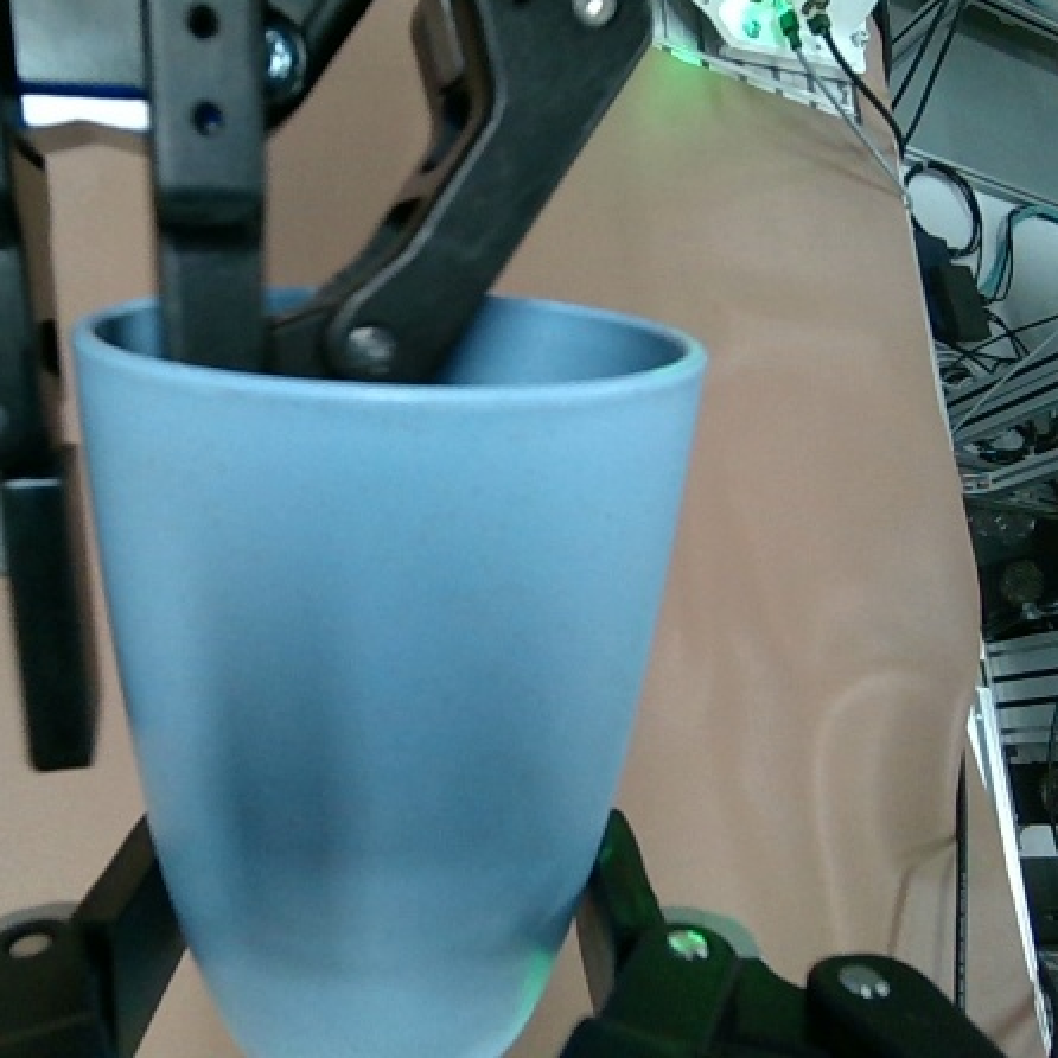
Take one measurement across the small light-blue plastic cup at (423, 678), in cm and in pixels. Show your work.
Physical span ≈ 5.9 cm
Edges: (124, 680), (641, 677)
Apparent span = √((641 − 124)² + (680 − 677)²) = 517 px
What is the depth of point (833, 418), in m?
0.717
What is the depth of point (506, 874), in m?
0.108
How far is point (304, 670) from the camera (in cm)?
9.0
